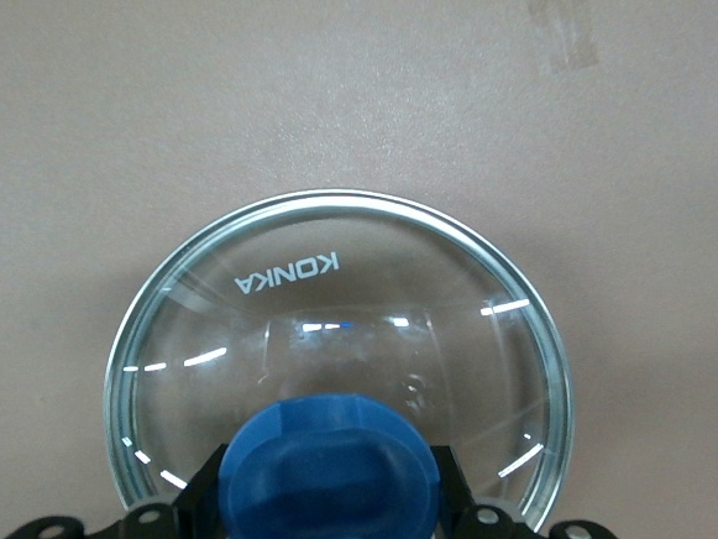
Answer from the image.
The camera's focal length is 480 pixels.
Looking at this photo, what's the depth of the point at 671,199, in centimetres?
roughly 18.9 cm
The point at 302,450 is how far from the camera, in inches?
roughly 5.0 in
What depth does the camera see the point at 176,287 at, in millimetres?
roughly 176 mm
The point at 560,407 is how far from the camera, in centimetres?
roughly 18.4 cm
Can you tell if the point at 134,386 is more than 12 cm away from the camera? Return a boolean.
true
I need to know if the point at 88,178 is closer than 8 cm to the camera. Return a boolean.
false
